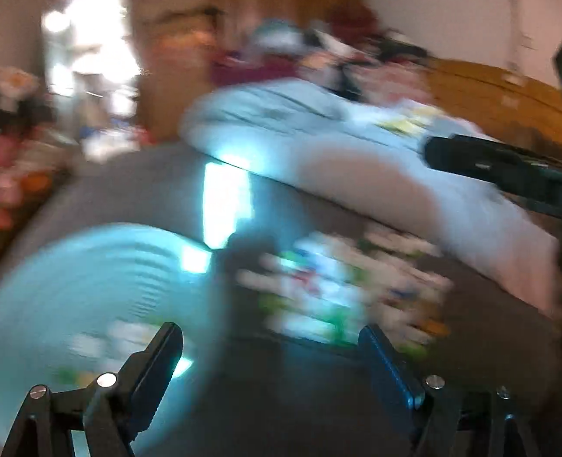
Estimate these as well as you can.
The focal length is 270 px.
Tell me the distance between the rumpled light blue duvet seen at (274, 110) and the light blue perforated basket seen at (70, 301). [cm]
91.3 centimeters

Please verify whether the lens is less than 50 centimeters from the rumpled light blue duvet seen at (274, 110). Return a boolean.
False

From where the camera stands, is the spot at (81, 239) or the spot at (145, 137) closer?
The spot at (81, 239)

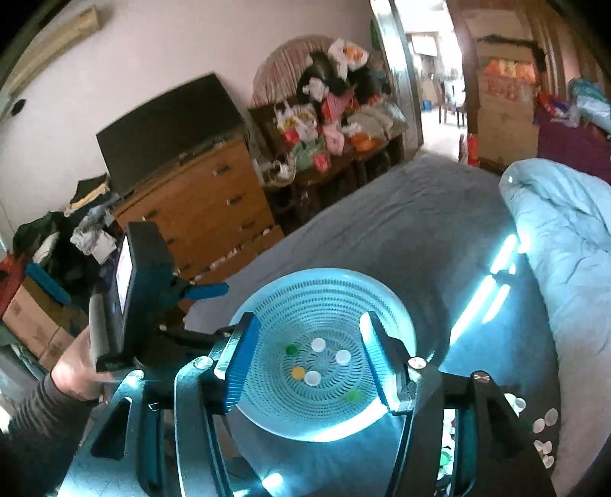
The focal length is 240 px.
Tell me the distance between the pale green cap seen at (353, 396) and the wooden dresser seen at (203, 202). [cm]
110.4 centimeters

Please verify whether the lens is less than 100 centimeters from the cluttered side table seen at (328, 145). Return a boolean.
False

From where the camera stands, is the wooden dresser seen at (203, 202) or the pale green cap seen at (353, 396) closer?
The pale green cap

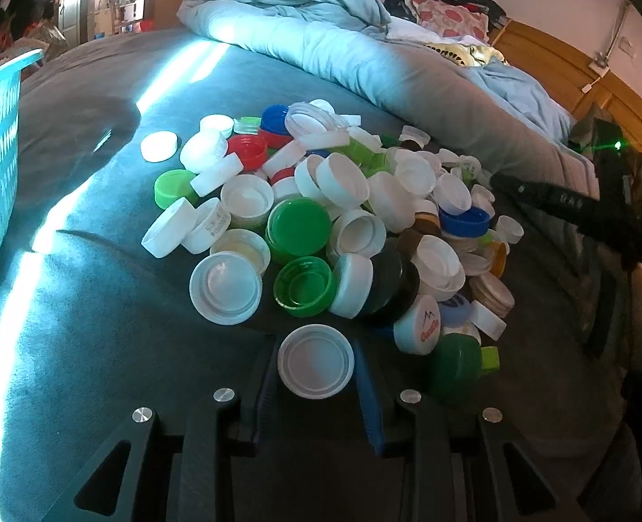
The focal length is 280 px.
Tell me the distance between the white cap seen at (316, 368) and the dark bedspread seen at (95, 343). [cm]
10.0 centimeters

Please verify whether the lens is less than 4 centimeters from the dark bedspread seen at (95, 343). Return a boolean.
False

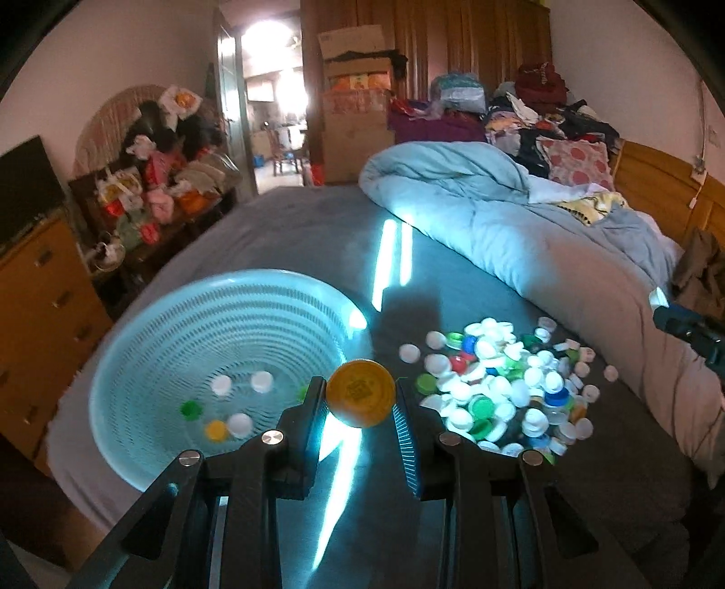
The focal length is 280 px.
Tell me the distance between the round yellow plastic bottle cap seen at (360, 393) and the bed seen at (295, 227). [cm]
79.1 centimeters

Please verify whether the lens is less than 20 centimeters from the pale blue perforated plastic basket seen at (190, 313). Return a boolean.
False

